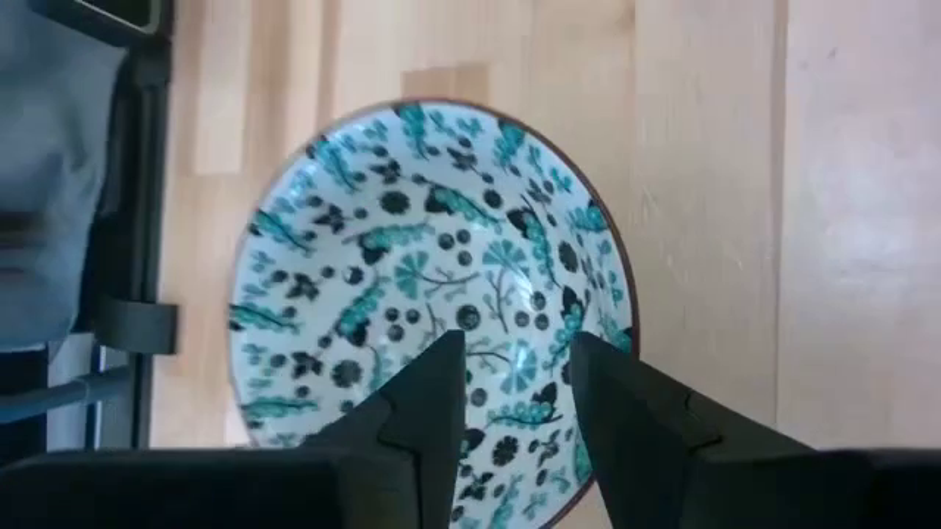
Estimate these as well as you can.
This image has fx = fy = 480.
Question: left/right distance from the fingertips to the blue-patterned bowl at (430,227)
In mm, please.
Answer: 25 left

Question: What's the approach distance from the fingertips to the blue-patterned bowl? In mm, please.
Answer: 61

